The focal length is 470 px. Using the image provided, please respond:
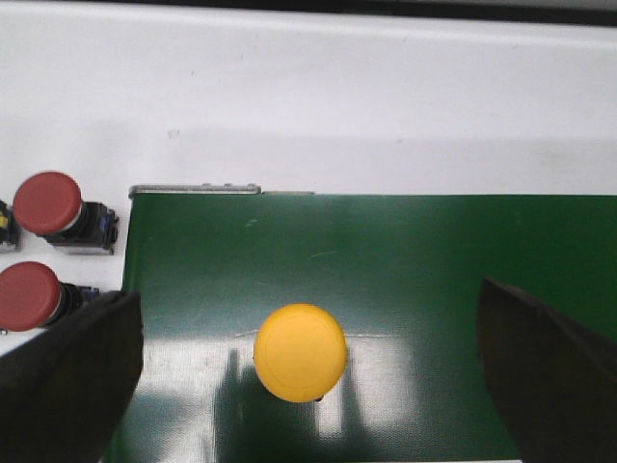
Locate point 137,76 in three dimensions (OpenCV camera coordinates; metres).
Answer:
(-0.139, -0.108, 0.385)

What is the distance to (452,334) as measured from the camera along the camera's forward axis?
26.5 centimetres

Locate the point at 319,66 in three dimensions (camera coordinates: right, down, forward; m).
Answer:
(0.008, -0.121, 0.397)

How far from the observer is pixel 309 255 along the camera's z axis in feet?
0.91

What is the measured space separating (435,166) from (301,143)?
0.11 meters

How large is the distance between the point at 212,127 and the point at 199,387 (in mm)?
200

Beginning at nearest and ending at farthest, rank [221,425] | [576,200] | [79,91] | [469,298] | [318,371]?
[318,371]
[221,425]
[469,298]
[576,200]
[79,91]

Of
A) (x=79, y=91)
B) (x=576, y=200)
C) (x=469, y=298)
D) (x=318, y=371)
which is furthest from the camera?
(x=79, y=91)

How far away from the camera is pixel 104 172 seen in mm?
355

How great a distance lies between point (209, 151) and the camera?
365 mm

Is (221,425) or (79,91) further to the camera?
(79,91)

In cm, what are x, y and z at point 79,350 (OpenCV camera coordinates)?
(-3.6, 2.2, 7.6)

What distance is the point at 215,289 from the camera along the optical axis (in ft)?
0.88

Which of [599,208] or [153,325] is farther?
[599,208]

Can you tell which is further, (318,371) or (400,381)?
(400,381)

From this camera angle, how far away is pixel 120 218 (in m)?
0.34

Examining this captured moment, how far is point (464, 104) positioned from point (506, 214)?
0.443ft

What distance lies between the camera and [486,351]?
0.10 m

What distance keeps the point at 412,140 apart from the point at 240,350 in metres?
0.21

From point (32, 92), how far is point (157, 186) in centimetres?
17.7

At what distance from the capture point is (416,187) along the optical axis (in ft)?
1.19

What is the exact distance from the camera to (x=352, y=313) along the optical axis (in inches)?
10.51

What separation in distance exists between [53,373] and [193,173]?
298 millimetres
